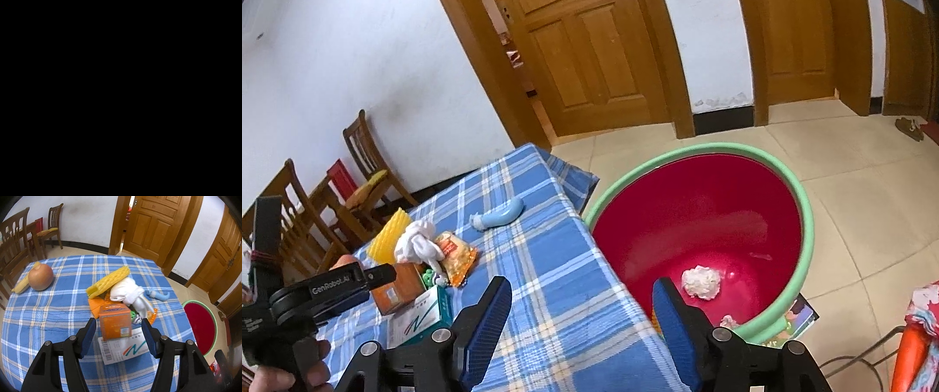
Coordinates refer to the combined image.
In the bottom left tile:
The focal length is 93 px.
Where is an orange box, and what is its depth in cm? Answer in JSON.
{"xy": [114, 322], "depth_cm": 12.3}
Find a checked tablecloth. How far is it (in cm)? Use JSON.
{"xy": [45, 316], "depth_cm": 15.0}
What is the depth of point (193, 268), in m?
1.004
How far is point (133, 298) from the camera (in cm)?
15.5
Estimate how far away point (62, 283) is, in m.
0.212
